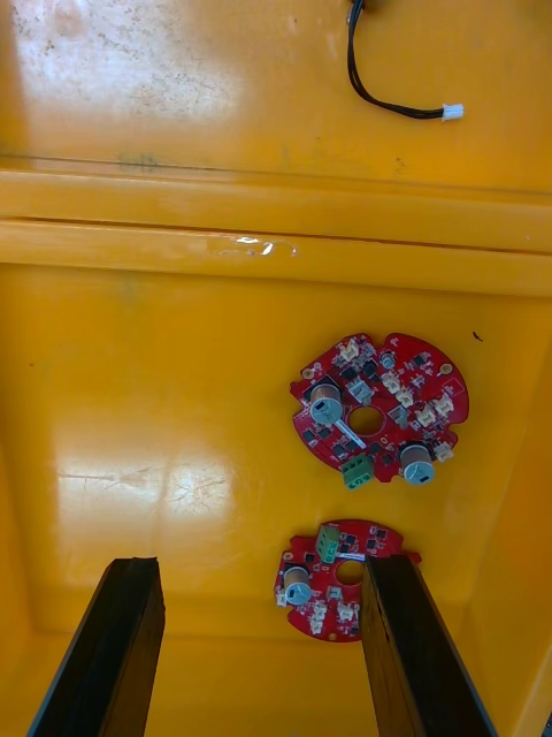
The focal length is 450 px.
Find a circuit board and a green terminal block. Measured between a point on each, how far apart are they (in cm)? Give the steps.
Circuit board: at (414, 389), depth ≈ 23.3 cm
Green terminal block: at (361, 469), depth ≈ 25.1 cm
Offset in the image plane ≈ 5.1 cm
Depth offset = 25.1 − 23.3 = 1.8 cm
Total distance = √(offset in the image plane² + depth offset²) = √(5.1² + 1.8²) = 5.4 cm
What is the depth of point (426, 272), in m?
0.160
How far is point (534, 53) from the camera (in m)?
0.191
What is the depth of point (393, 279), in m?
0.161
